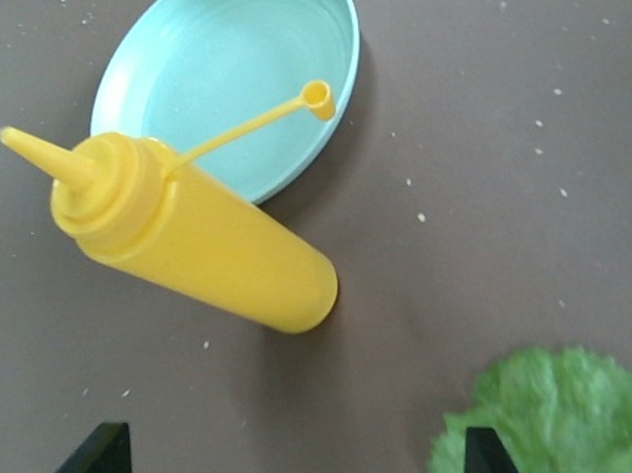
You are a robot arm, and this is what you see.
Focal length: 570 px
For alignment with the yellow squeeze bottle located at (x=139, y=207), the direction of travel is left.
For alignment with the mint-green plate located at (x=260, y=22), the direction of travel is left.
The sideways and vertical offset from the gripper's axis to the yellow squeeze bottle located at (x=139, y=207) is 5 centimetres to the left and 7 centimetres up.
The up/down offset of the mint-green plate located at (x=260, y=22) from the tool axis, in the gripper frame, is 18 centimetres up.
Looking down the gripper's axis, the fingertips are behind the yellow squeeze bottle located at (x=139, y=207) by 2 centimetres.
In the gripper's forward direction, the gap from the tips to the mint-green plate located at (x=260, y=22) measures 25 centimetres.
